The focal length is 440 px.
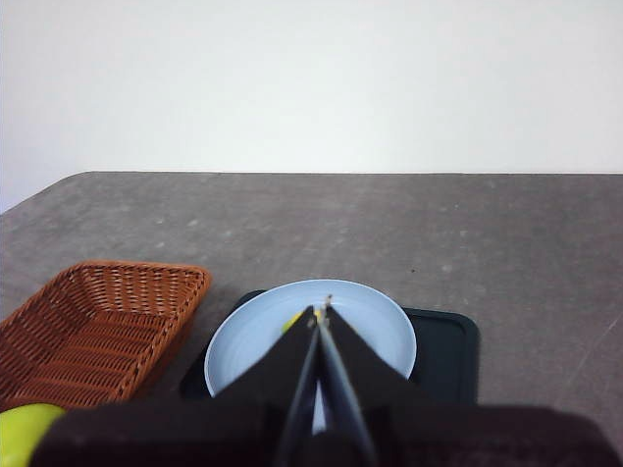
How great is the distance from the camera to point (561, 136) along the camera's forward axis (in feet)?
2.194

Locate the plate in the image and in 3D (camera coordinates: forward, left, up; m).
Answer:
(253,336), at (0.457, 0.060, -0.106)

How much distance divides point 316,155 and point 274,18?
0.234m

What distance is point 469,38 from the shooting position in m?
0.636

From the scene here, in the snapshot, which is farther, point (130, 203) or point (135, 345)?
point (130, 203)

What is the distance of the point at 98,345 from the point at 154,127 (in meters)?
0.519

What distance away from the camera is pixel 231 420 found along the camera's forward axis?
0.055 meters

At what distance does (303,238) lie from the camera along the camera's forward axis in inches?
24.92

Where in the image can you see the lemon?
(290, 320)

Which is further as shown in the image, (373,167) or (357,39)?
(373,167)

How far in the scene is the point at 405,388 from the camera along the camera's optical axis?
0.085 metres

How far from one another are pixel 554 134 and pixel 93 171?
0.903 metres

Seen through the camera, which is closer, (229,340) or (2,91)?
(229,340)

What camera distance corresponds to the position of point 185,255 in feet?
2.079

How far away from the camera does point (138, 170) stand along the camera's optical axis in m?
0.947

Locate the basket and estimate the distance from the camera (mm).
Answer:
(95, 326), 512 mm

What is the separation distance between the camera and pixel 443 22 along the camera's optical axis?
635mm

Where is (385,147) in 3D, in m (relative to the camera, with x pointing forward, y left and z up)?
(0.761, -0.127, 0.148)

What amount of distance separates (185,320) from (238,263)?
0.558ft

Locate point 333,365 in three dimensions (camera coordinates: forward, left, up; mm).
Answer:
(100, -5, -30)
